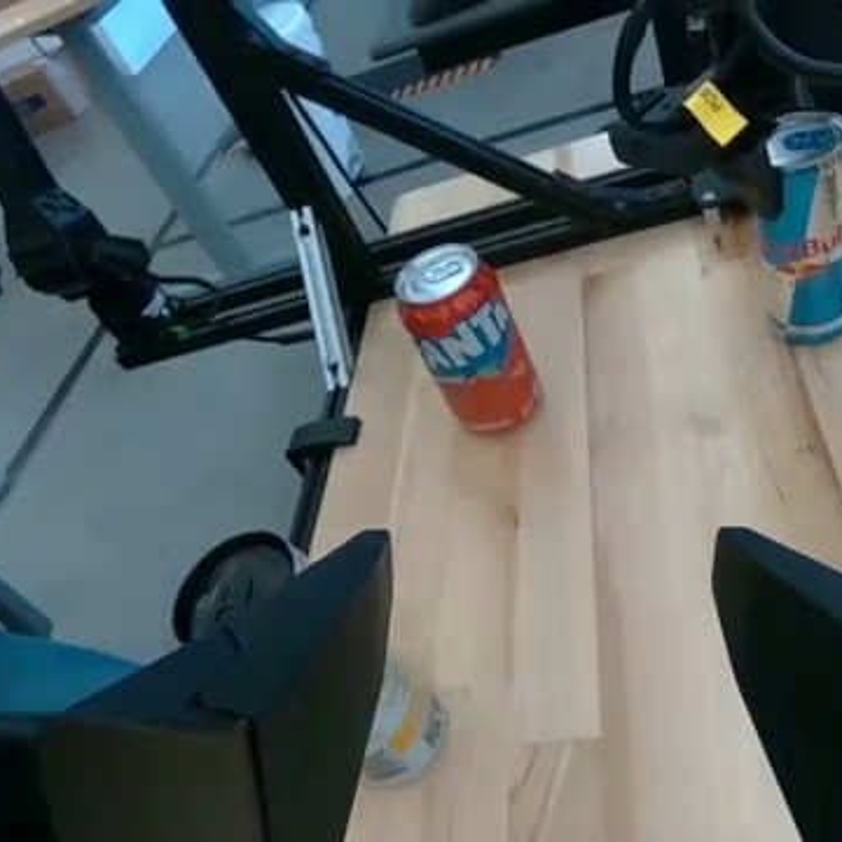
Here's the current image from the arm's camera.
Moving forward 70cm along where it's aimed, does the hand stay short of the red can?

nope

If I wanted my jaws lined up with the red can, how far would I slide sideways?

3.5cm to the left

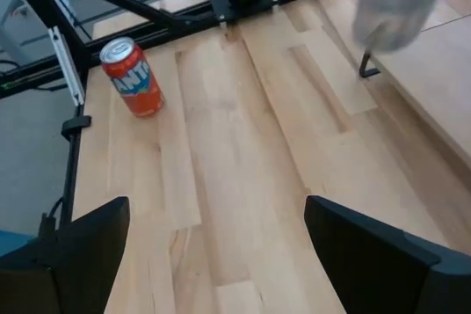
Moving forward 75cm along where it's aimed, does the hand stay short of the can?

nope

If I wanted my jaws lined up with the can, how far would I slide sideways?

11.0cm to the left

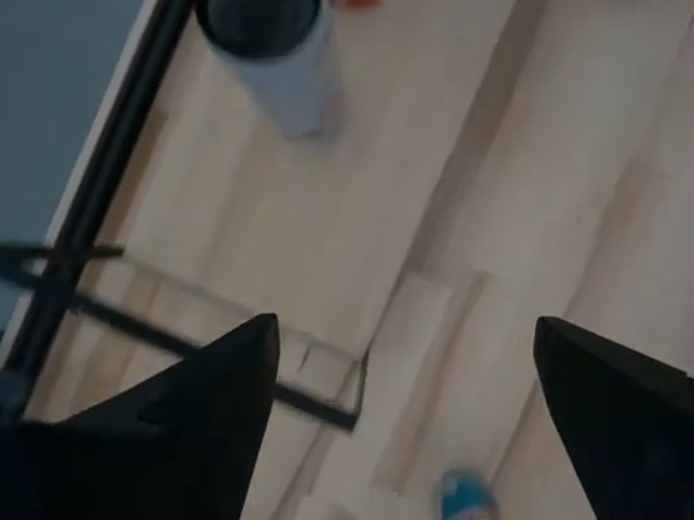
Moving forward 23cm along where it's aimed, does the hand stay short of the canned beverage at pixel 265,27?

nope

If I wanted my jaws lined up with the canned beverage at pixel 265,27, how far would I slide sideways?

5.7cm to the left

